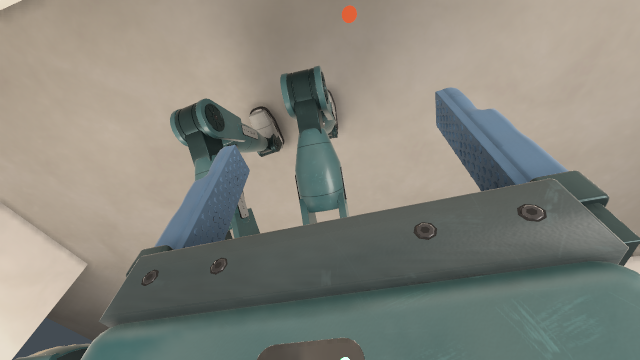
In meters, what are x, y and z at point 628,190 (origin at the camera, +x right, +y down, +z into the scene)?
(1.530, 0.052, 1.330)

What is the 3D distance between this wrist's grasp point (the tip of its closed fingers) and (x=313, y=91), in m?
0.48

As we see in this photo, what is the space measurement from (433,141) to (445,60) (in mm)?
338

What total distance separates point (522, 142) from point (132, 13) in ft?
3.92

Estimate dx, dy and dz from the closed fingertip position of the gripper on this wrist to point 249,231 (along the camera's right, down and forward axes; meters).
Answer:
(-0.189, 0.158, 0.543)

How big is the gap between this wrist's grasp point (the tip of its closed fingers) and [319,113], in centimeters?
50.2

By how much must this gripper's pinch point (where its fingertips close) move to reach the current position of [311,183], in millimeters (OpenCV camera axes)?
(-26, 33, 447)

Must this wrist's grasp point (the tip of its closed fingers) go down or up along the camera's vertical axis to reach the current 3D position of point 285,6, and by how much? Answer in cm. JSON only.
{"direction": "up", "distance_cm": 54.1}

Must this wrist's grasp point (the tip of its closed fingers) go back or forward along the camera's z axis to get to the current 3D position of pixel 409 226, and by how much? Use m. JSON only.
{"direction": "back", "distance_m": 0.090}

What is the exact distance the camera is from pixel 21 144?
122.2 cm

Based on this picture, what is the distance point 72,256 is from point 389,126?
2099mm

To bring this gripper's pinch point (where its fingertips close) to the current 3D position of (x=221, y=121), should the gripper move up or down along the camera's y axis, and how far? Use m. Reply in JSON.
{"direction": "up", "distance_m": 0.131}

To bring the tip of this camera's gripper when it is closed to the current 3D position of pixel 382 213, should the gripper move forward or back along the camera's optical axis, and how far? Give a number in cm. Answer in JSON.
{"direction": "back", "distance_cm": 8.5}

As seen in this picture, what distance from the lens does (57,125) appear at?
1159 mm

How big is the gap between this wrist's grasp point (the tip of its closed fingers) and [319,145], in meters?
0.46

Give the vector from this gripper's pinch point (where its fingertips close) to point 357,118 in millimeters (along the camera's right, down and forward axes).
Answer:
(149, -231, 965)

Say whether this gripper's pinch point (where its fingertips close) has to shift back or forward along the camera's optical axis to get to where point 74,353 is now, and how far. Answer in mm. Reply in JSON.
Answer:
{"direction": "forward", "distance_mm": 209}

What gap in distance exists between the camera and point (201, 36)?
3.064 feet

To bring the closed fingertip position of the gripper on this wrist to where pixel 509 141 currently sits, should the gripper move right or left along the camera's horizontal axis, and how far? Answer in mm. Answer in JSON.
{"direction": "right", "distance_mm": 56}

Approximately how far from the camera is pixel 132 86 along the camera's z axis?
1047 mm
